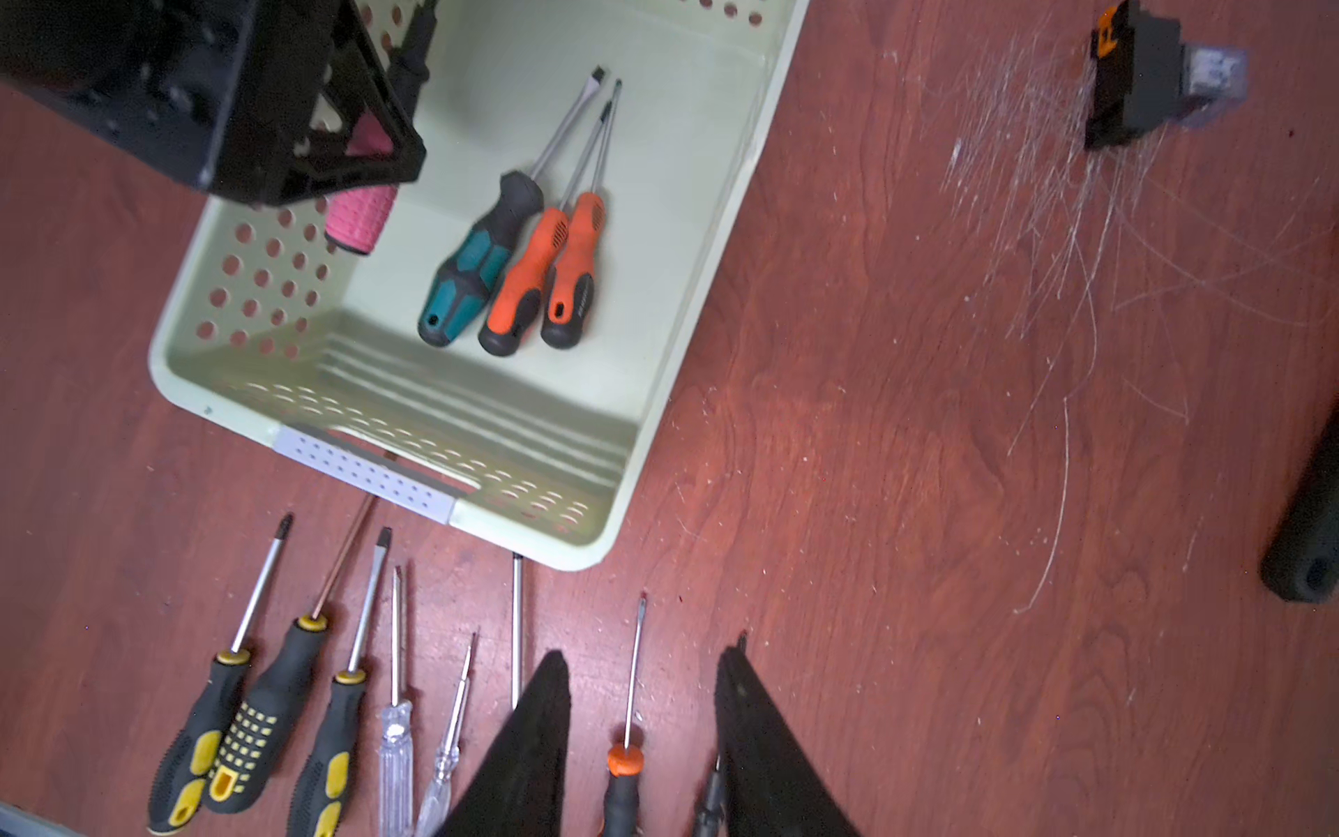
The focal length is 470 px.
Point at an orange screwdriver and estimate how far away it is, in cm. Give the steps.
Position in the image: (518, 300)
Edges: (494, 354), (610, 108)
Apparent size = √((610 - 494)² + (354 - 108)²) = 272 px
Real size ≈ 15.5 cm
Depth = focal length · real size / apparent size = 470 · 15.5 / 272 = 26.8 cm
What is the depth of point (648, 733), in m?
0.262
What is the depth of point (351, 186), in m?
0.170
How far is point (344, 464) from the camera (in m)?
0.189
